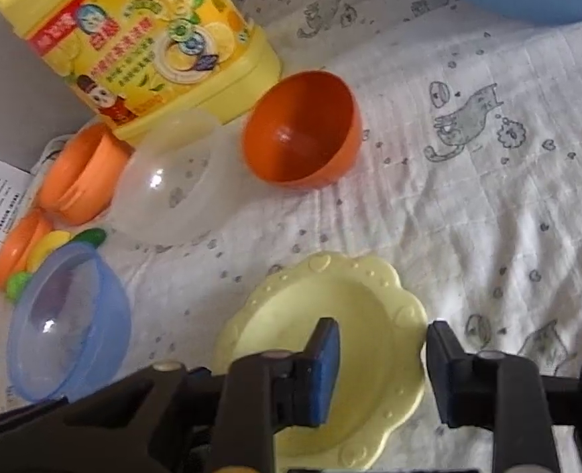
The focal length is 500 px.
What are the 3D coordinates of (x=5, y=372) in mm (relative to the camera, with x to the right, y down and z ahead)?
(-261, 122, 383)

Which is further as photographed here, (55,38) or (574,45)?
(55,38)

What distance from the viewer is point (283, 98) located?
0.876ft

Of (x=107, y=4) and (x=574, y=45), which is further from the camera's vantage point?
(x=107, y=4)

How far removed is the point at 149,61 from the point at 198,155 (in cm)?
7.6

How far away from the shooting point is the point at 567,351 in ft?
0.495

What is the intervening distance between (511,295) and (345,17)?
254 millimetres

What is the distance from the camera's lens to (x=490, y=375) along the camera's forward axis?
3.68 inches

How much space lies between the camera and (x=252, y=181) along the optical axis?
0.301 metres

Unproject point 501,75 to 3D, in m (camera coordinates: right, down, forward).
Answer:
(0.107, -0.084, 0.232)

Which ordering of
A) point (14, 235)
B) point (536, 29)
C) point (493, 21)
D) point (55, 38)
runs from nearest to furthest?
point (536, 29) → point (493, 21) → point (55, 38) → point (14, 235)

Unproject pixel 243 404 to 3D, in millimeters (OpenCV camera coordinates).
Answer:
(-9, 28, 80)

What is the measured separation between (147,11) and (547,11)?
0.242 meters

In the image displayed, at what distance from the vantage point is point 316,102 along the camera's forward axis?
26.3 centimetres

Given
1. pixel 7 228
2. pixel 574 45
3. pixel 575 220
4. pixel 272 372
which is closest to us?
pixel 272 372

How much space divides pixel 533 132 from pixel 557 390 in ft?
0.515

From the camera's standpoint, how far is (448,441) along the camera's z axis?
0.514 feet

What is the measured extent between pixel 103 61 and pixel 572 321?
12.87 inches

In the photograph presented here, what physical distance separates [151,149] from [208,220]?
73 mm

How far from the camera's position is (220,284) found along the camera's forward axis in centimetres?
27.0

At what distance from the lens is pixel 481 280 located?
0.610 ft

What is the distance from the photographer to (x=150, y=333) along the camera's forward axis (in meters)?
0.285
